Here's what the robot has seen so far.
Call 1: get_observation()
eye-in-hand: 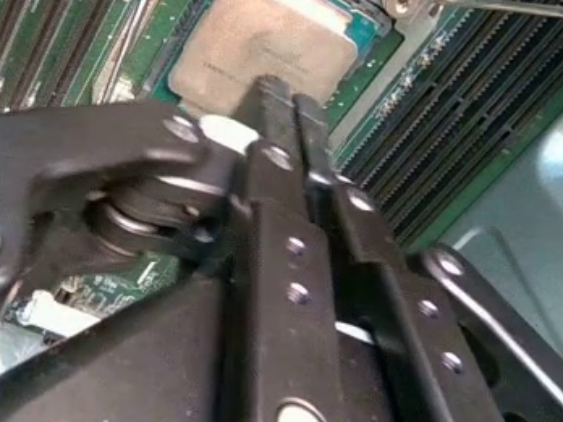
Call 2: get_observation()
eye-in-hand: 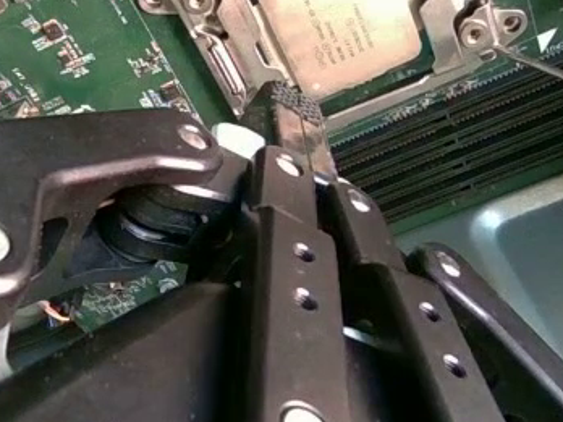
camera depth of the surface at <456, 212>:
0.243 m
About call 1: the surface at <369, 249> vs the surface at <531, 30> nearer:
The surface at <369, 249>
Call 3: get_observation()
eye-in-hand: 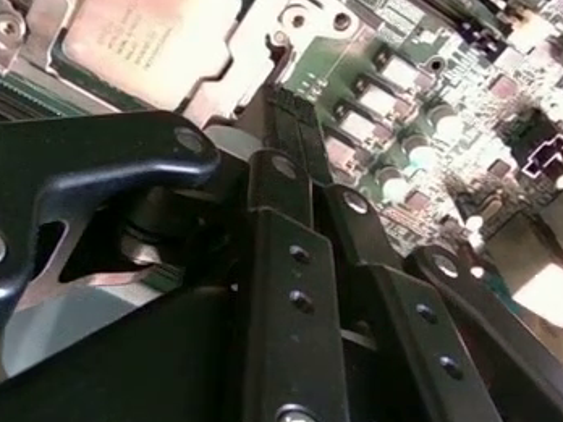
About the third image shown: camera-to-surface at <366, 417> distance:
0.082 m
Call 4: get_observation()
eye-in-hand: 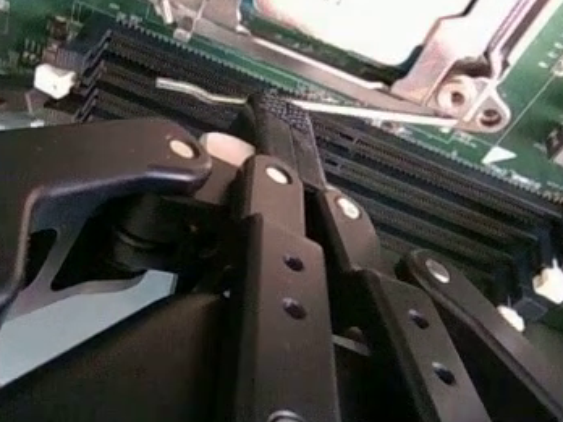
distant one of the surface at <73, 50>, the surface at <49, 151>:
The surface at <73, 50>
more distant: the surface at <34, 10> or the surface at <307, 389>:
The surface at <34, 10>
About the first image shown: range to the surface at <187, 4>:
0.171 m
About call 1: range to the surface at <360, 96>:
0.194 m
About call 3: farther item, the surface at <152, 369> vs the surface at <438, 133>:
The surface at <438, 133>
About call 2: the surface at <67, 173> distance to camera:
0.088 m
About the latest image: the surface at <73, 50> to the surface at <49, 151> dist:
0.065 m
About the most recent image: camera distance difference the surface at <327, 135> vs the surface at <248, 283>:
0.088 m
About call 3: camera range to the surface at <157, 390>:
0.070 m
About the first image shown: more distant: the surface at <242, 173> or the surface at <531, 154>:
The surface at <531, 154>
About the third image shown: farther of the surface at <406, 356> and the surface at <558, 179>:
The surface at <558, 179>
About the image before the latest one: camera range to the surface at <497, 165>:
0.214 m
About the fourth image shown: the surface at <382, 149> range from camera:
0.174 m
